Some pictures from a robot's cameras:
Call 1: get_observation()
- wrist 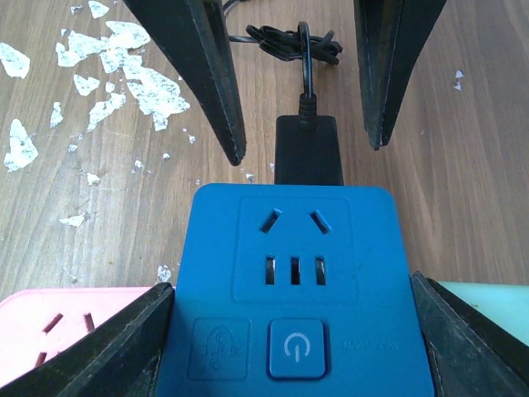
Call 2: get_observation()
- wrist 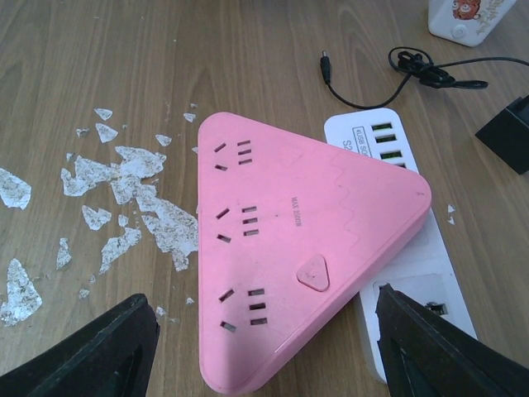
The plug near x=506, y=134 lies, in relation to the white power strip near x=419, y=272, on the right side of it in the image.
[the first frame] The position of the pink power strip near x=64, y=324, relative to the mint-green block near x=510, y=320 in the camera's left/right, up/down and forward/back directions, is 15.0 centimetres to the left, 1.8 centimetres down and 4.0 centimetres forward.
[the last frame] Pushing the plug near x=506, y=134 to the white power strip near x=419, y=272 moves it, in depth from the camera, closer
